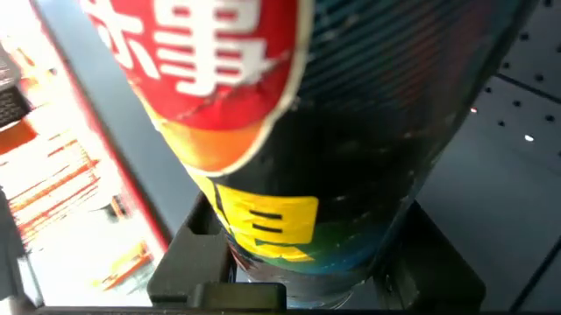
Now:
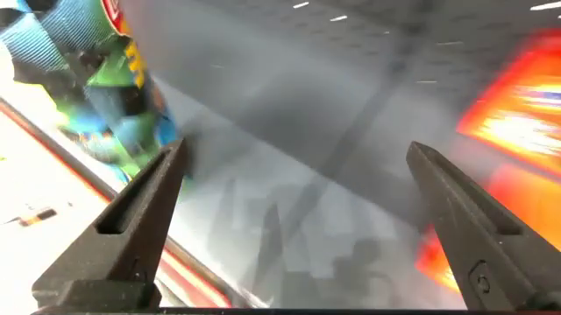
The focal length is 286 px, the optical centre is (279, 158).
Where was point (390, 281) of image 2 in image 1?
out of view
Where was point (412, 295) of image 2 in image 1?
out of view
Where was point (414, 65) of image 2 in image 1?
out of view
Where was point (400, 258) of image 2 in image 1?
out of view
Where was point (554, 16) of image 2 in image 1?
out of view
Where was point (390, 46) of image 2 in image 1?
out of view
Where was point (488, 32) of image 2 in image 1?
out of view
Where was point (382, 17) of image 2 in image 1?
out of view
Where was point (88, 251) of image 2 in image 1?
on the gripper
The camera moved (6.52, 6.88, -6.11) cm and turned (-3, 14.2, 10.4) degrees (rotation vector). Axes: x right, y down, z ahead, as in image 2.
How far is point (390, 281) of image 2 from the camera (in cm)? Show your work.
Same point in image 1: out of view, so can't triangulate
Estimated depth ≈ 22.6 cm
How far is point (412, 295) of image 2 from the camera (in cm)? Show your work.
Same point in image 1: out of view, so can't triangulate
Estimated depth ≈ 22.1 cm
